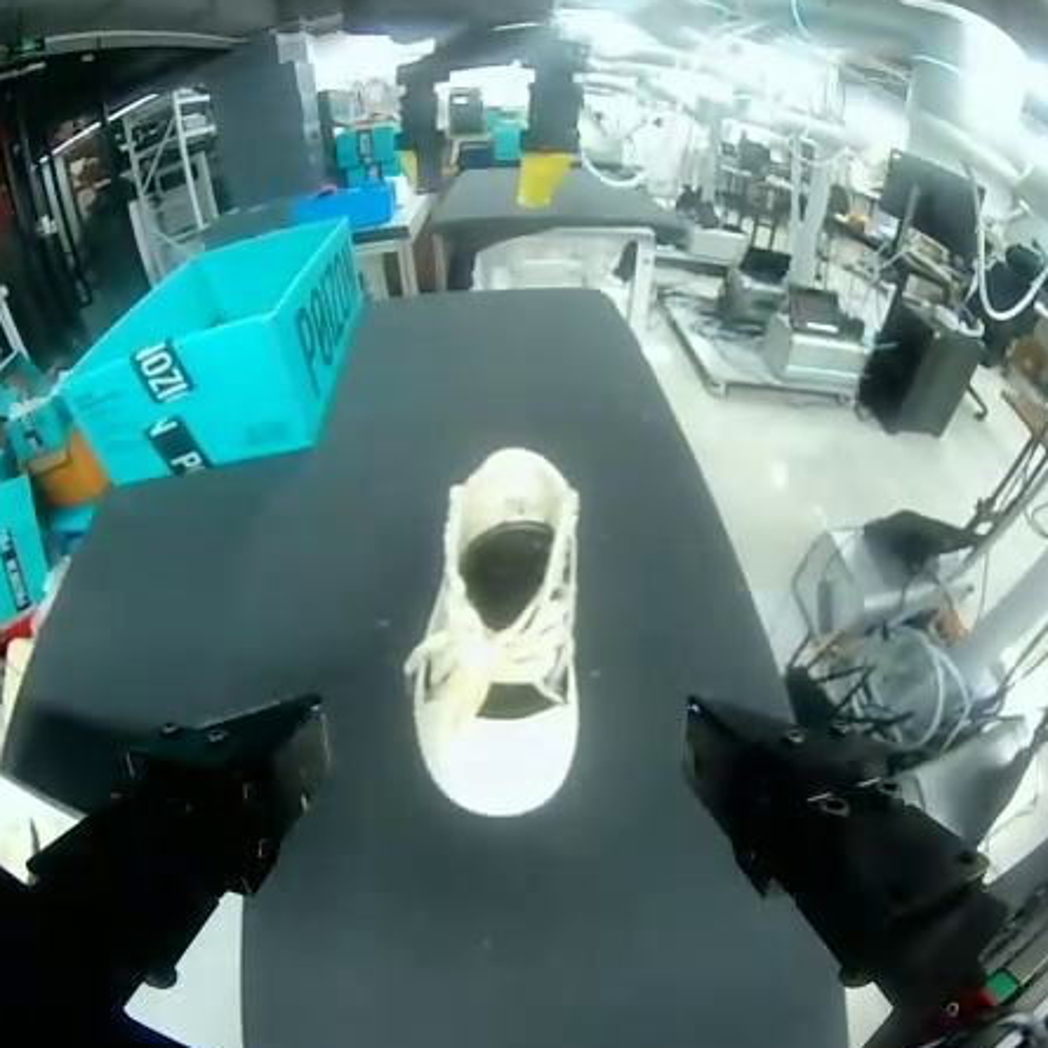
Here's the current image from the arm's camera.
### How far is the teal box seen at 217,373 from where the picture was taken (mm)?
398

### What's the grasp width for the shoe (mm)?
79

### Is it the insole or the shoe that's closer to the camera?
shoe

